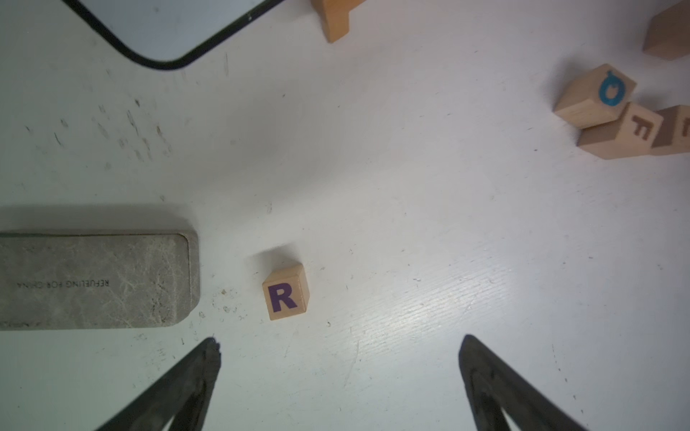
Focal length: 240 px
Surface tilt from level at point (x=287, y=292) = 1 deg
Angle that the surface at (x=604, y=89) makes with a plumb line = 88 deg
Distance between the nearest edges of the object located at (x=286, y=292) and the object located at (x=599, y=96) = 24 cm
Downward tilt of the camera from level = 85 deg
